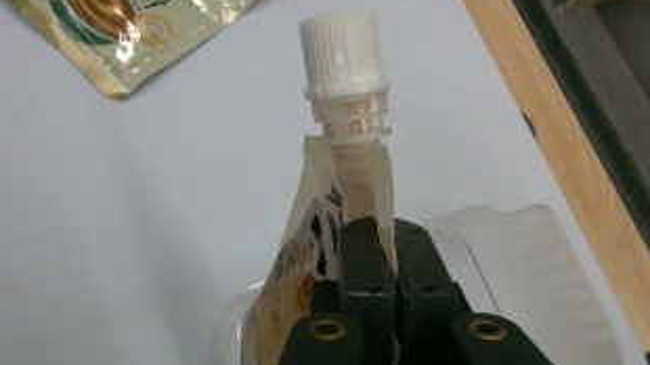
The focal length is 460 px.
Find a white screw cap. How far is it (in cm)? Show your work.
Location: (338, 32)
Edges: (339, 10), (348, 96)
Size in pixels = sqrt((348 - 339)**2 + (96 - 10)**2) = 86 px
Actual size ~ 1.7 cm
Depth = focal length * actual size / size in pixels = 460 * 1.7 / 86 = 9.1 cm
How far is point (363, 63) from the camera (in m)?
0.093
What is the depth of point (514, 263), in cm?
34.9
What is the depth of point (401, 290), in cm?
8.1
